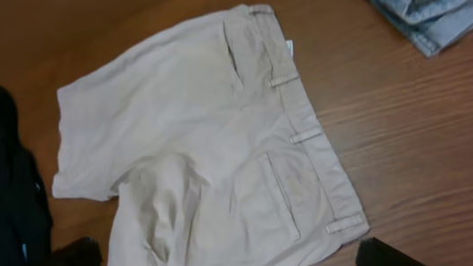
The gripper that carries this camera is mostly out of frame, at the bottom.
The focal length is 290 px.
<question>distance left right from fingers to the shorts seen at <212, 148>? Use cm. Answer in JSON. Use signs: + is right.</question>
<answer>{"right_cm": -3.1}</answer>
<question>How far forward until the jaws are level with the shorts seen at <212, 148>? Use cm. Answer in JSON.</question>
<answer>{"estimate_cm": 39.6}</answer>
